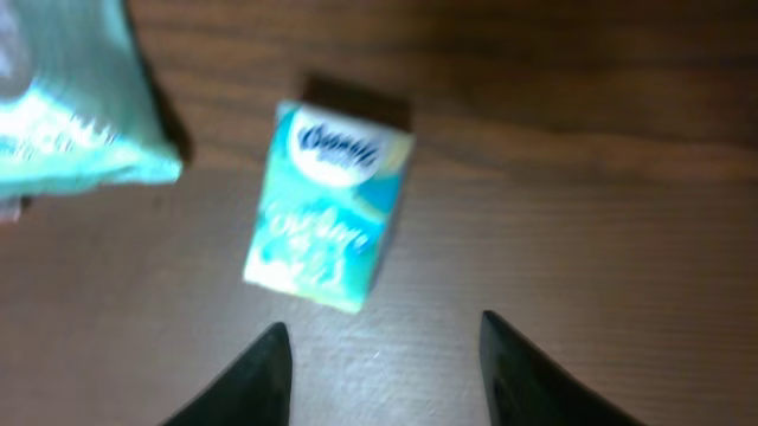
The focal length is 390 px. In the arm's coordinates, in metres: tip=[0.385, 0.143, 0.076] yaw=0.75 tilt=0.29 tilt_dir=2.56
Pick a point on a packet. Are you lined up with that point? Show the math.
Packet: at (338, 154)
Spot straight below the gripper: (389, 260)
Gap right in the image ~ -0.018 m
Gap up in the image ~ 0.048 m
Image right, in the arm's axes = (cos(yaw), sin(yaw)) = (cos(0.75), sin(0.75)) = (0.732, 0.682)
Image up, in the arm's axes = (-sin(yaw), cos(yaw)) = (-0.682, 0.732)
Move = gap right * image right + gap up * image up = -0.018 * (0.732, 0.682) + 0.048 * (-0.682, 0.732) = (-0.046, 0.023) m
New position = tip + move = (0.385, 0.143) + (-0.046, 0.023) = (0.339, 0.166) m
Distance to move = sqrt((-0.046)**2 + 0.023**2) = 0.051 m
Lined up (within 0.02 m)? 0.051 >= 0.02, so no
